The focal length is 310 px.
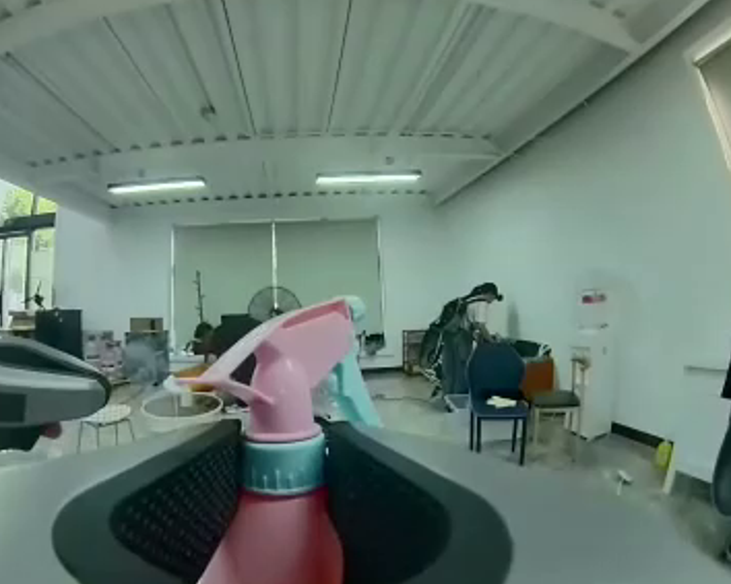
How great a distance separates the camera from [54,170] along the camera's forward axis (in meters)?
2.215

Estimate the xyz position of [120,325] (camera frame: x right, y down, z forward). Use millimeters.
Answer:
(-3817, 587, 3957)

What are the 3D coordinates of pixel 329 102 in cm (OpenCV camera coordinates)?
(-24.5, -158.0, 233.1)

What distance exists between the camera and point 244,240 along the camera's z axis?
14.824 ft

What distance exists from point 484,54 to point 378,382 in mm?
3784

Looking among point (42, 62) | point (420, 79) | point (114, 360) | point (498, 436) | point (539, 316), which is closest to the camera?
point (42, 62)

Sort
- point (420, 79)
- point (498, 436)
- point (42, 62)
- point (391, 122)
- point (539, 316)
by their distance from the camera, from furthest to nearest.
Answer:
point (539, 316) → point (391, 122) → point (498, 436) → point (420, 79) → point (42, 62)

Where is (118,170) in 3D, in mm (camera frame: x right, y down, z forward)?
(-2719, -1385, 2640)

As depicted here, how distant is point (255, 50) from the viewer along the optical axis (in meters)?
1.600

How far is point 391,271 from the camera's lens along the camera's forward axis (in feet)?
15.878

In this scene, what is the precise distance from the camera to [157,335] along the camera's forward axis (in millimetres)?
3986

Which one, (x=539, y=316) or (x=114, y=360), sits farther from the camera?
(x=114, y=360)

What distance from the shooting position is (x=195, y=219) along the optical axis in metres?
4.285

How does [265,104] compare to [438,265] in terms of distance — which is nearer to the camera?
[265,104]

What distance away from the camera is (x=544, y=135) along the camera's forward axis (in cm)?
277.1

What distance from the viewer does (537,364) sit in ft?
9.744

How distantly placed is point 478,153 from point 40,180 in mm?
4947

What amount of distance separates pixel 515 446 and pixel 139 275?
521.7cm

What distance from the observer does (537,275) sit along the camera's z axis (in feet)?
10.317

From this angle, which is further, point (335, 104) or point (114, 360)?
point (114, 360)

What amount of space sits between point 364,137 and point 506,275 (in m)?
2.232

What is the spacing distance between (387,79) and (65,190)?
4.245m

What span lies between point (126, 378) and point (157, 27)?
441.0 centimetres
